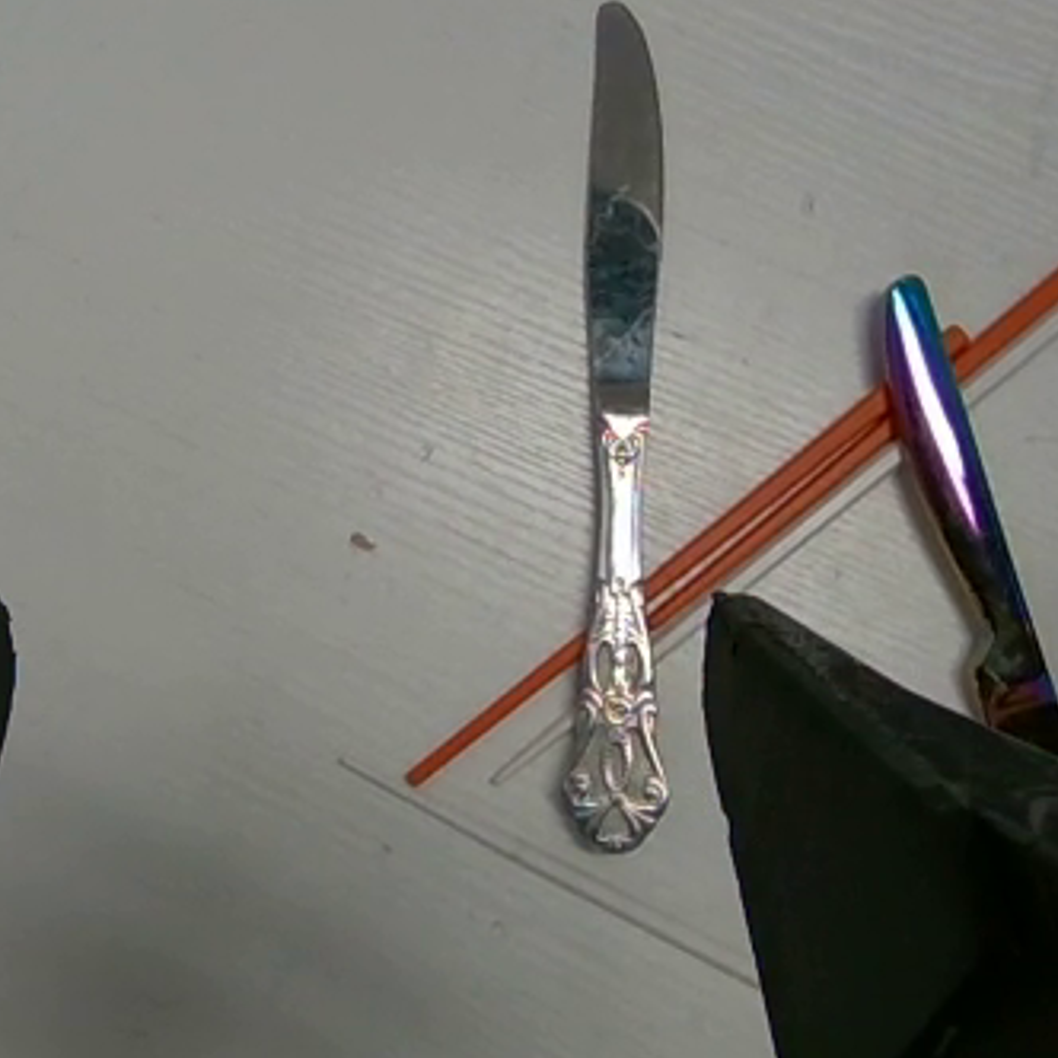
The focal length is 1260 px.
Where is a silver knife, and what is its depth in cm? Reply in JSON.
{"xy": [616, 785], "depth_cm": 31.7}
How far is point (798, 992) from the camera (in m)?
0.113
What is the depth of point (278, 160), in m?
0.348
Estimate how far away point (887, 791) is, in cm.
9.2
